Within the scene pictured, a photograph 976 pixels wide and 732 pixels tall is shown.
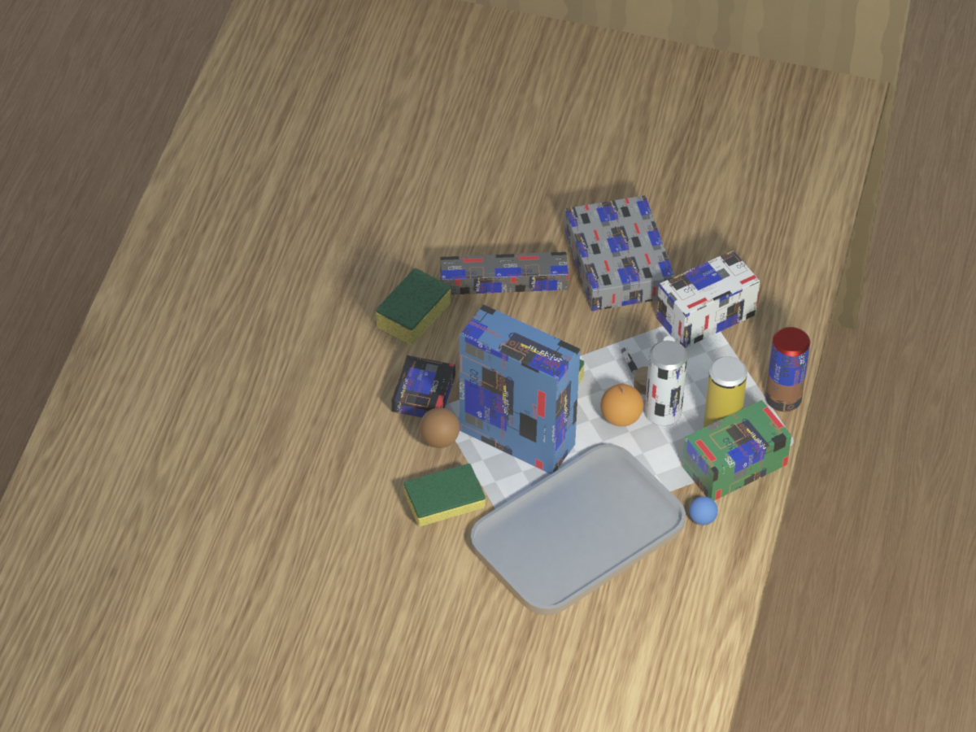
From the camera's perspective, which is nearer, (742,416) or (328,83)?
(742,416)

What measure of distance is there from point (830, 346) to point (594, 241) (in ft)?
2.810

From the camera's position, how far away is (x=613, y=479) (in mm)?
4020

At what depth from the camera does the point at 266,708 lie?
3.780 metres

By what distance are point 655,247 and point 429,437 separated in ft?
1.582

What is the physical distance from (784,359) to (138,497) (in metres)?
0.923

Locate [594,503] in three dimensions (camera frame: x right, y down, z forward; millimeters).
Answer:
(148, 191, 3994)

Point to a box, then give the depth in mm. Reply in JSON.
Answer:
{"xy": [422, 386], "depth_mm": 4093}

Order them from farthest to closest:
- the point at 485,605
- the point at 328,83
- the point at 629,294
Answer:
the point at 328,83 → the point at 629,294 → the point at 485,605

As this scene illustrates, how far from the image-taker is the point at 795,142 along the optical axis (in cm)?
444.3

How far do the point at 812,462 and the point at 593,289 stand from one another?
0.782 metres

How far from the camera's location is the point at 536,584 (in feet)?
12.814

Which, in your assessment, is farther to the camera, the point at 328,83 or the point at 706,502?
the point at 328,83

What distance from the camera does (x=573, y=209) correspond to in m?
4.287

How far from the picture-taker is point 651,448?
4060 millimetres

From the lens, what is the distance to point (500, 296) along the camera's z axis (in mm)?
4238

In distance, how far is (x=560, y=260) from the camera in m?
4.236

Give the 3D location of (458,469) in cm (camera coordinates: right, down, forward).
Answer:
(-4.1, 14.5, 400.2)
